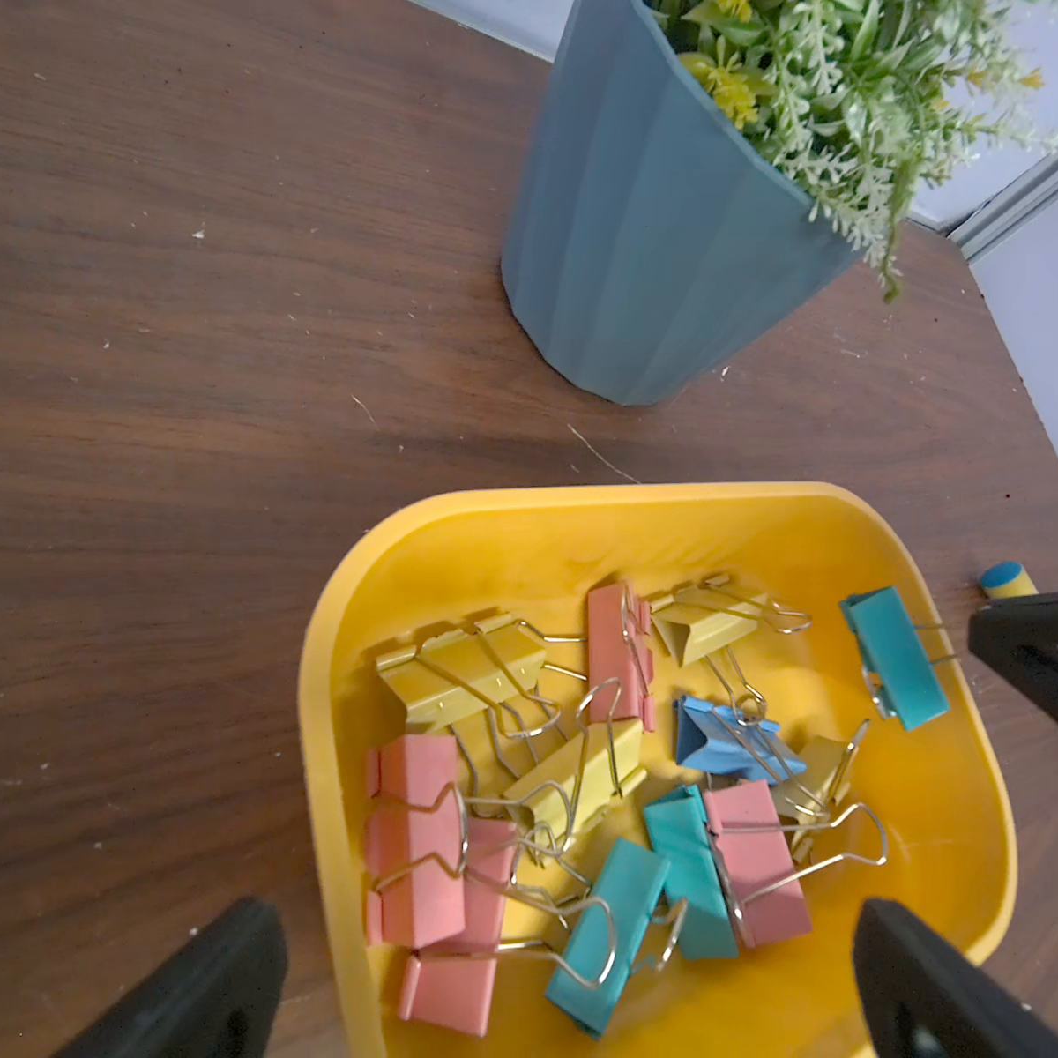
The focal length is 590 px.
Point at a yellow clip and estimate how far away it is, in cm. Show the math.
Position in the image: (444, 674)
Endpoints: (398, 697), (544, 643)
Apparent size = √((544 - 398)² + (697 - 643)²) = 156 px
Real size ≈ 5.1 cm
Depth = focal length · real size / apparent size = 590 · 5.1 / 156 = 19.3 cm
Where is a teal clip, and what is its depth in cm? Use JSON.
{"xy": [679, 839], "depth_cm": 21.5}
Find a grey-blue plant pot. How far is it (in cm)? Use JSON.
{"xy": [661, 255], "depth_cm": 20.3}
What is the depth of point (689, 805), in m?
0.21
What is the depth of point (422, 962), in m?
0.17
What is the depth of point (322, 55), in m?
0.27
